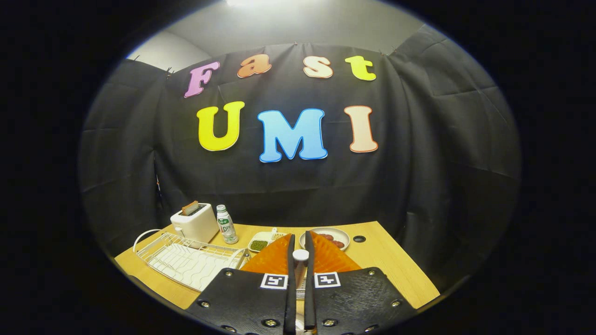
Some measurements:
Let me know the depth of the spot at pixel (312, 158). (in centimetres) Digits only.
76.8
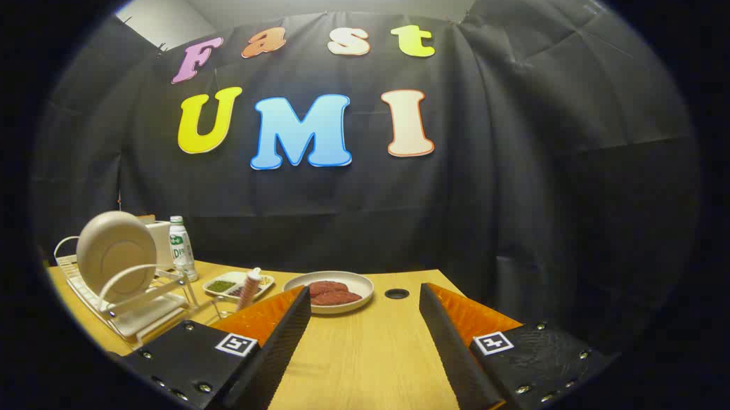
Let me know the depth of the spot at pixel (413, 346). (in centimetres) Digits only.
26.7
